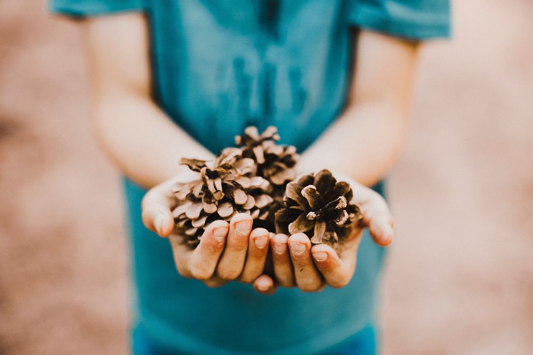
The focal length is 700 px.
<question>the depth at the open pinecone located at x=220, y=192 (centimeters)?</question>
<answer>Depth: 36.9 cm.</answer>
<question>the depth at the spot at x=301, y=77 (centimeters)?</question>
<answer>Depth: 42.9 cm.</answer>
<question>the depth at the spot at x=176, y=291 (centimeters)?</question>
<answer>Depth: 46.1 cm.</answer>
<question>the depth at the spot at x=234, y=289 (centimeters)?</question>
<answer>Depth: 44.8 cm.</answer>
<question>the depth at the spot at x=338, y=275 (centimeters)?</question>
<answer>Depth: 37.1 cm.</answer>
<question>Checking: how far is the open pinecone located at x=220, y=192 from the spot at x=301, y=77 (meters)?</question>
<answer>Approximately 0.102 m.</answer>
